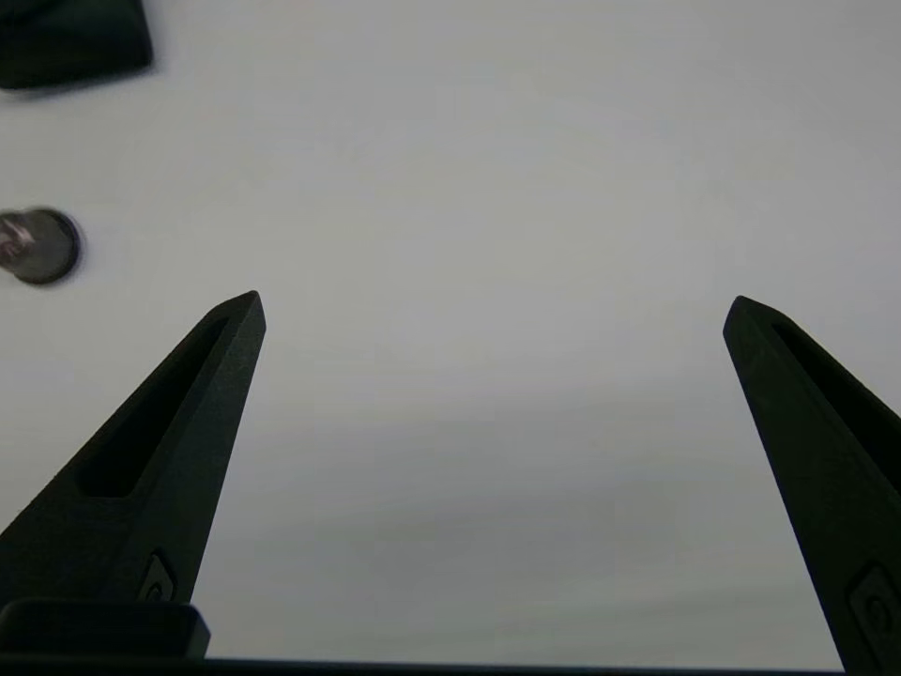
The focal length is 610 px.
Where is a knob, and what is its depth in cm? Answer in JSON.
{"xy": [29, 246], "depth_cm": 24.6}
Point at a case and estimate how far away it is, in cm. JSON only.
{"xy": [51, 41], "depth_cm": 25.3}
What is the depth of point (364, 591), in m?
0.27
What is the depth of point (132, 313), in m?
0.27
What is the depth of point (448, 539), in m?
0.28
